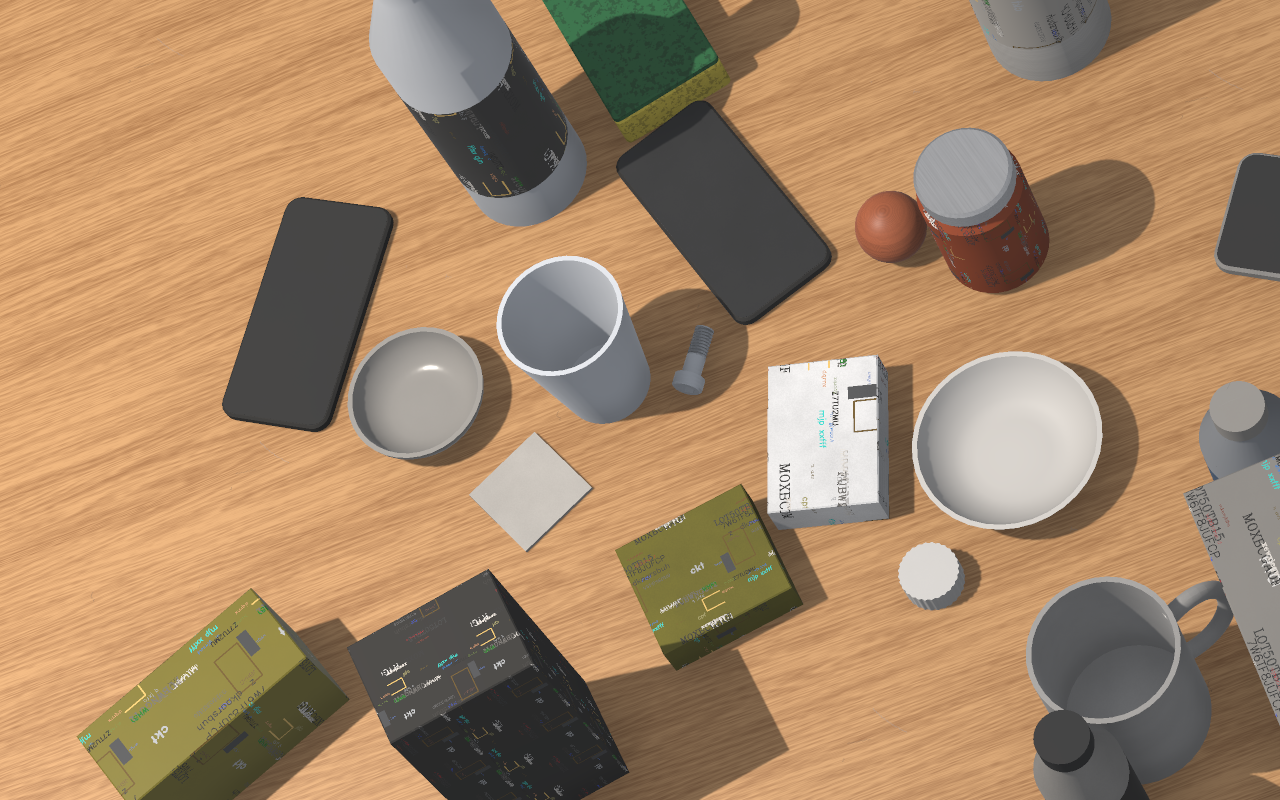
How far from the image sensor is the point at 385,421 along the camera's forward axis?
8.226 feet

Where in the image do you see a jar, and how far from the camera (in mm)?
[980,210], 2339 mm

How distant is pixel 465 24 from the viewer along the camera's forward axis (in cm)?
236.7

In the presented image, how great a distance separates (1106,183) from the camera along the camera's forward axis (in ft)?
8.002

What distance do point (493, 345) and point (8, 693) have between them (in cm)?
36.4

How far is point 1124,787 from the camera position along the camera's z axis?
2183mm

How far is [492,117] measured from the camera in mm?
2426

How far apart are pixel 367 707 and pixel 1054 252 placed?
0.487 metres

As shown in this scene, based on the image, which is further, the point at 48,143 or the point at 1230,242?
the point at 48,143

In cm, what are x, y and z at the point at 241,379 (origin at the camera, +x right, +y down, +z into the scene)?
(-24.6, -1.3, 254.6)

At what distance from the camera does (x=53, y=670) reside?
250.9 cm

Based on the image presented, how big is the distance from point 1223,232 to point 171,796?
693mm

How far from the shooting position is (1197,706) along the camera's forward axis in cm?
225.0

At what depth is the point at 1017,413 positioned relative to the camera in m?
2.390

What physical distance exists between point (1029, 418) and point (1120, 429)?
53mm

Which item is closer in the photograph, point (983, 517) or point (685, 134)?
point (983, 517)

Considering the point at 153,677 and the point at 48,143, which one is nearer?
the point at 153,677

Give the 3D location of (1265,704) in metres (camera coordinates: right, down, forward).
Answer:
(0.346, 0.168, 2.280)
